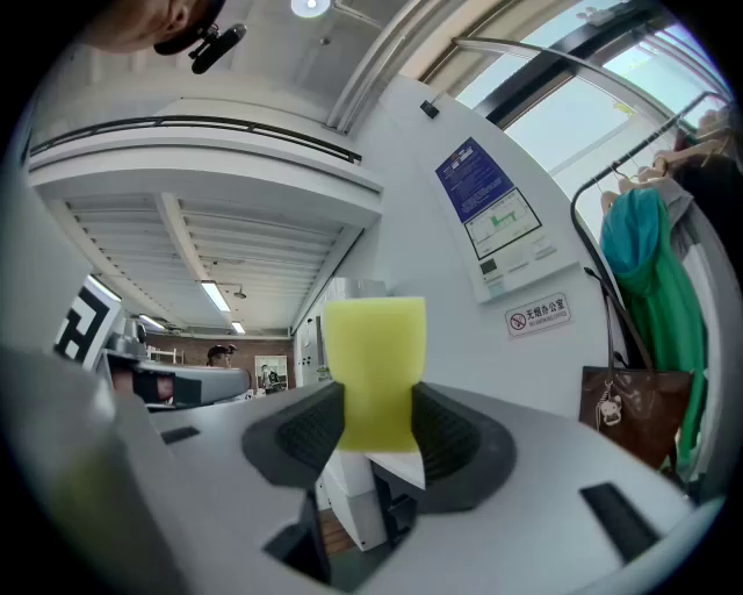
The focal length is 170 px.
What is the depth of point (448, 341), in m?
0.859
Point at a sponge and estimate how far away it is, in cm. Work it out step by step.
Position in the image: (375, 370)
Endpoints: (332, 376), (422, 376)
Span in pixels = 422 - 332 = 90 px
Actual span ~ 5.5 cm
Distance from the camera = focal length * actual span / span in pixels = 170 * 5.5 / 90 = 10.4 cm
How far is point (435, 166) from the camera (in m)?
0.957
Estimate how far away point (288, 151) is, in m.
1.073
